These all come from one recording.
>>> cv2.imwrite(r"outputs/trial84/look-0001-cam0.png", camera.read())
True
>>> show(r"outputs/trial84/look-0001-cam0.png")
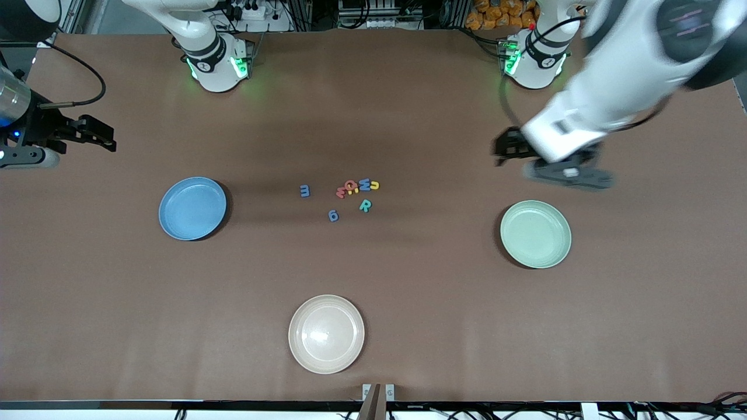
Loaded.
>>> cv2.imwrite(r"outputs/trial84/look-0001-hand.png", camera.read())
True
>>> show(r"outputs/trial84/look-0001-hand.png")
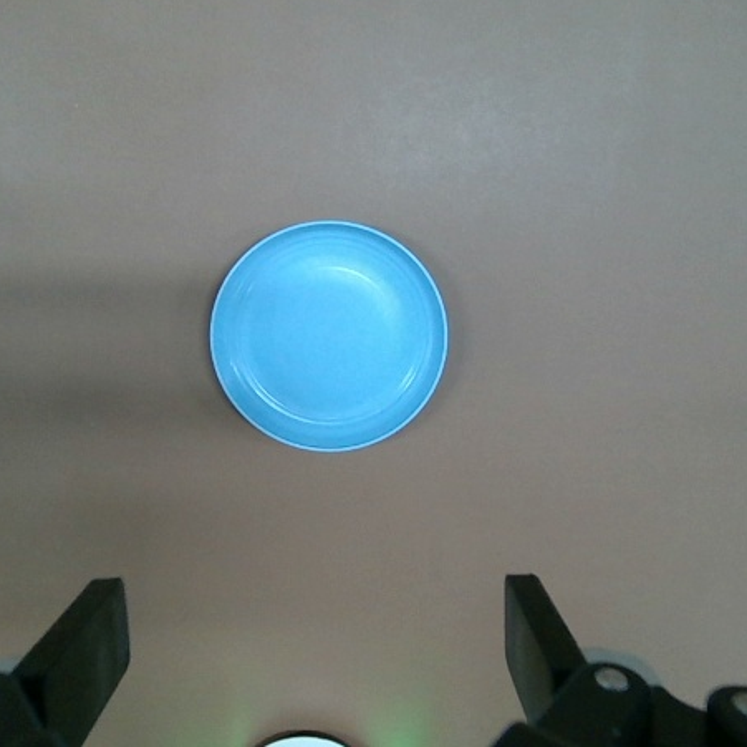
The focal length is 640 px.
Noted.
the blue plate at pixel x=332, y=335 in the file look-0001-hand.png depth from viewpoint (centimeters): 55
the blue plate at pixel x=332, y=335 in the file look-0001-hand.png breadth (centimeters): 20
